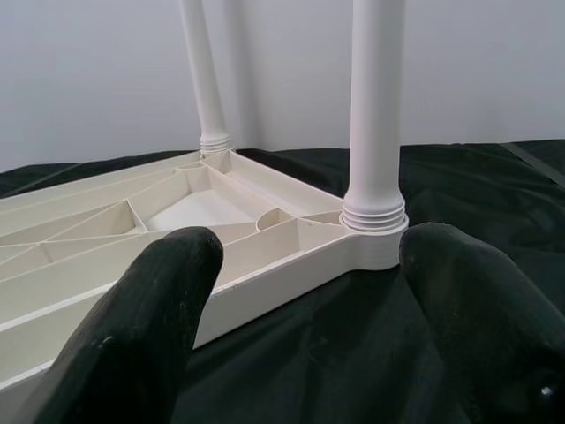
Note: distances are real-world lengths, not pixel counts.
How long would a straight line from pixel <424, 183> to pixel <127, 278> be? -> approx. 44.7 cm
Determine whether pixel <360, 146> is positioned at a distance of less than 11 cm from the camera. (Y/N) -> N
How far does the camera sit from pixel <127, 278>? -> approx. 6.9 cm
